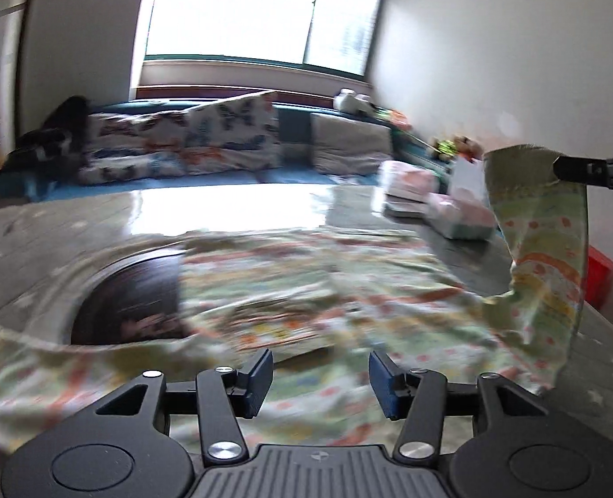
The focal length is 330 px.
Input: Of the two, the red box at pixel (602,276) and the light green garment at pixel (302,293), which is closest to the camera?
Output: The light green garment
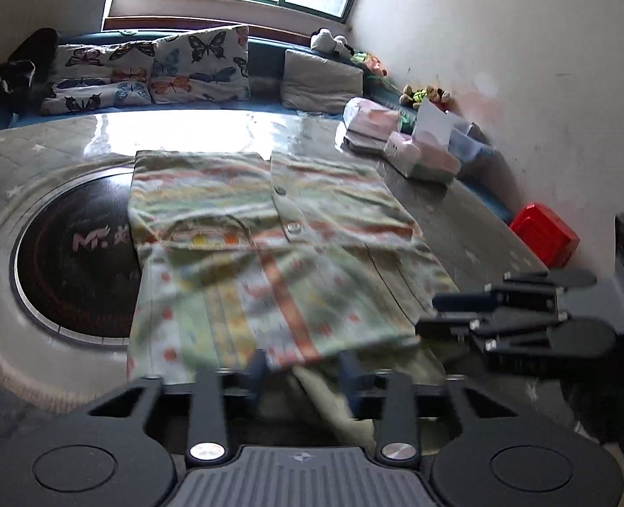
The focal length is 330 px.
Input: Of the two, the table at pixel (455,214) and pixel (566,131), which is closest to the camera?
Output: The table at pixel (455,214)
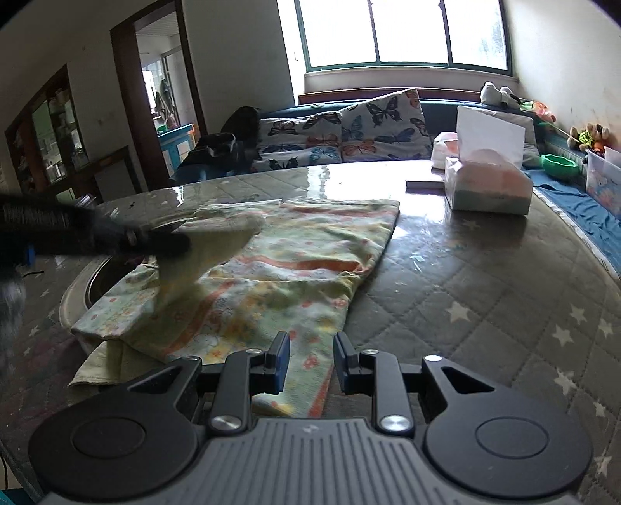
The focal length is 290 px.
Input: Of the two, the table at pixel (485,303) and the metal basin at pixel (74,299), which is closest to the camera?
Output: The table
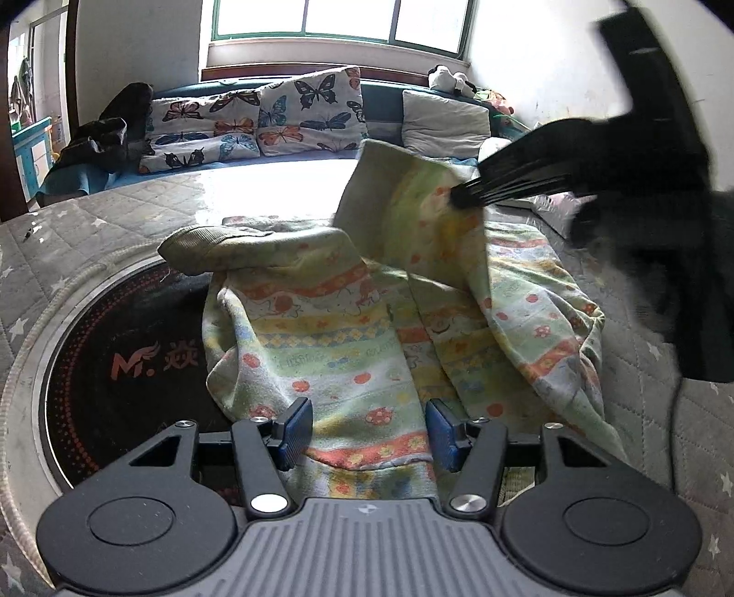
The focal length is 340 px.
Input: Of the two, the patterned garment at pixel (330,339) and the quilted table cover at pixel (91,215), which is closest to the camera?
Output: The patterned garment
